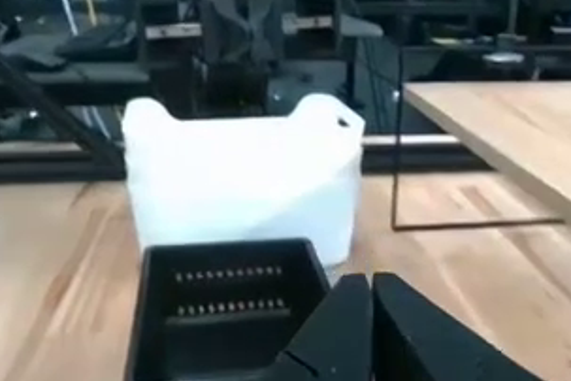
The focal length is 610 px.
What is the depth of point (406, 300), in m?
0.09
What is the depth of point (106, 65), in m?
1.19
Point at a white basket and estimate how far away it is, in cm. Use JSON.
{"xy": [236, 180], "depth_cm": 49.8}
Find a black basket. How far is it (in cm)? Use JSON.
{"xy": [232, 295], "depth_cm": 43.0}
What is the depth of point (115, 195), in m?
0.70
